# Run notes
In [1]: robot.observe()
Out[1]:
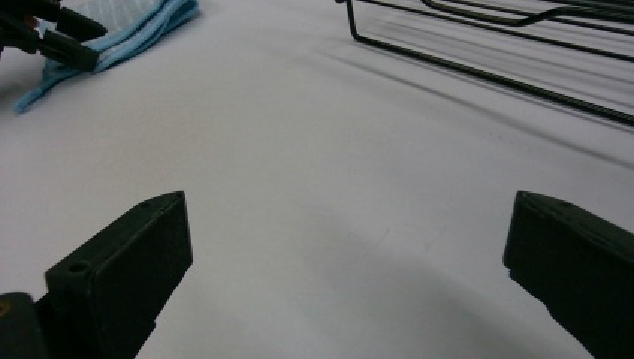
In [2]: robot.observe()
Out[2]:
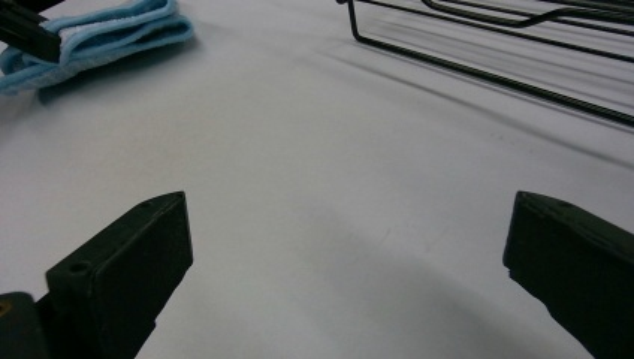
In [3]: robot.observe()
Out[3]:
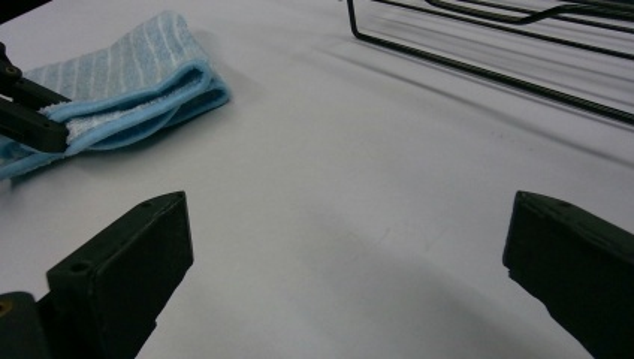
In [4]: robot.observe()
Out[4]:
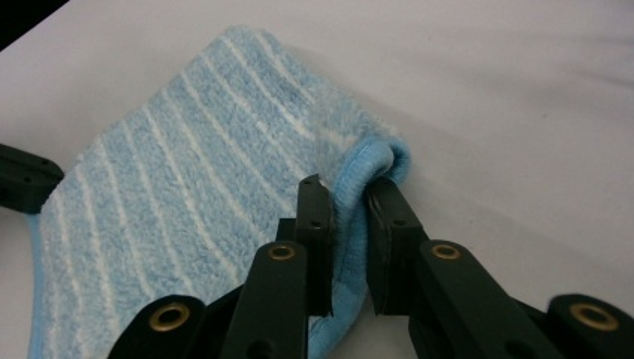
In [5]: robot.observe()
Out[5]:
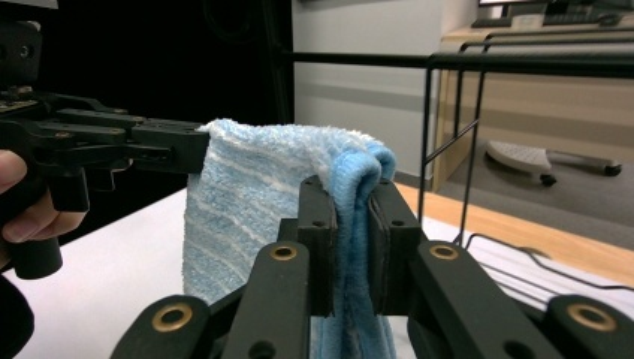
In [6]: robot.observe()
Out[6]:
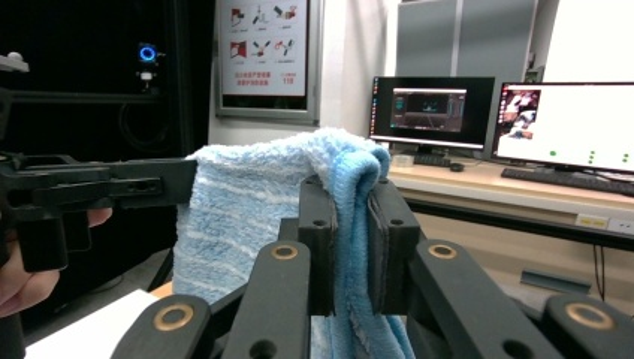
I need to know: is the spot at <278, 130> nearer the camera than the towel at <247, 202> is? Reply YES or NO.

NO.

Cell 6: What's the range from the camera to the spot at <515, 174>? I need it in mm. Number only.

1360

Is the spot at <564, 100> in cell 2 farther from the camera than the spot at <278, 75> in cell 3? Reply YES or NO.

NO.

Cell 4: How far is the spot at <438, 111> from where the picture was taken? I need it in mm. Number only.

137

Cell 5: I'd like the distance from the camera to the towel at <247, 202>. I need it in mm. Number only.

162

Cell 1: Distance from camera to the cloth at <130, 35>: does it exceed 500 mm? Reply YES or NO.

NO.

